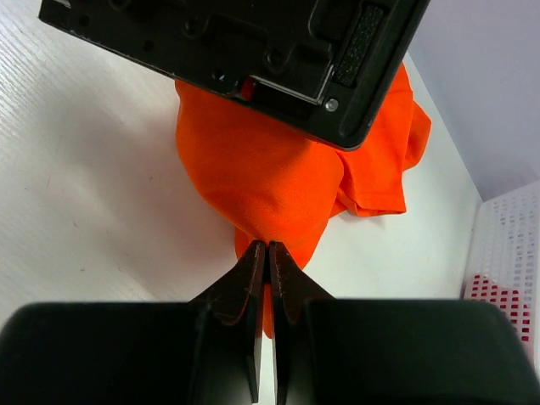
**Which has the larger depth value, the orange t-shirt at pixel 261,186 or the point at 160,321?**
the orange t-shirt at pixel 261,186

